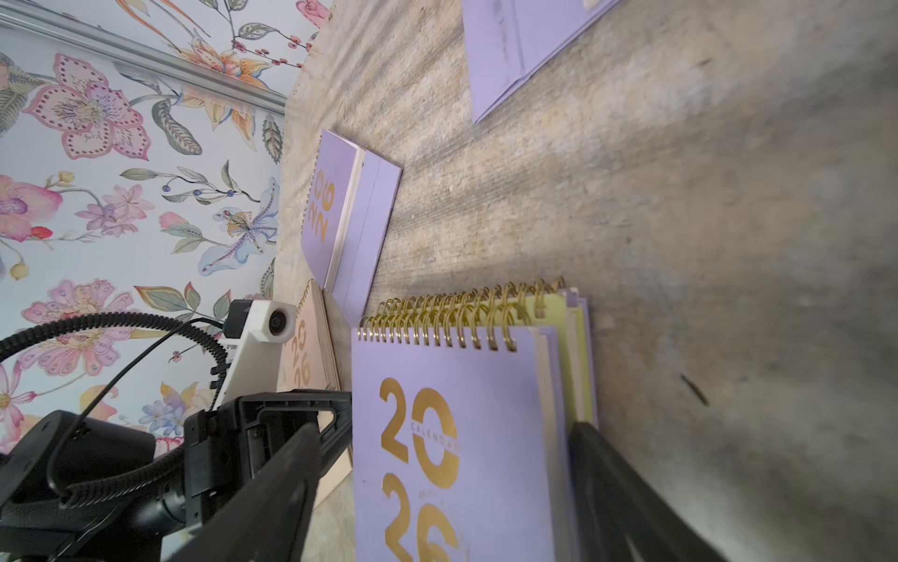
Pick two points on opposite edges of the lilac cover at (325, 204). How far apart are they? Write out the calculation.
True span ≈ 15.0 cm
Edges: (311, 271), (340, 138)
Apparent span = sqrt((340 - 311)^2 + (271 - 138)^2) = 136 px
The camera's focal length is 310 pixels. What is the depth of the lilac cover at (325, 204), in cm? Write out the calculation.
Depth = focal length * true span / apparent span = 310 * 15.0 / 136 = 34.2 cm
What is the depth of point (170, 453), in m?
0.221
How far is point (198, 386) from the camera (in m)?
0.619
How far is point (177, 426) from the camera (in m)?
0.595
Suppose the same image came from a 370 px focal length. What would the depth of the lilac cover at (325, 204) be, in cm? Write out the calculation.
Depth = focal length * true span / apparent span = 370 * 15.0 / 136 = 40.8 cm
